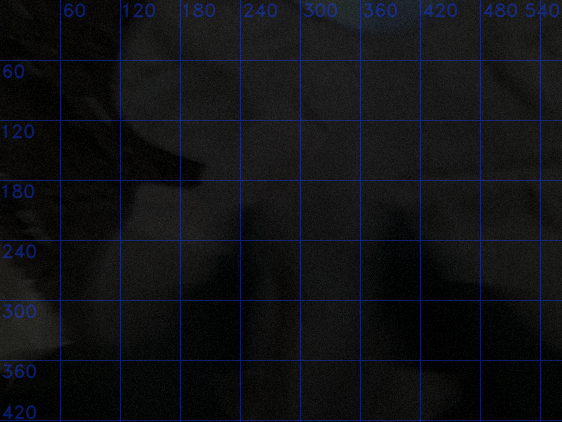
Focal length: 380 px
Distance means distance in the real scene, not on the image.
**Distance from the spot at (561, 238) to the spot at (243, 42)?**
10.9 centimeters.

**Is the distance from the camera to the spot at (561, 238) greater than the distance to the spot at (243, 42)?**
Nope.

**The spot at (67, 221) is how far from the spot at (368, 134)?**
8.7 centimeters.

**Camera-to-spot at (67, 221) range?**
10.8 centimeters.

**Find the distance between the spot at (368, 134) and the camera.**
10.3 centimeters.

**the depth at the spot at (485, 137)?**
9.9 centimeters.

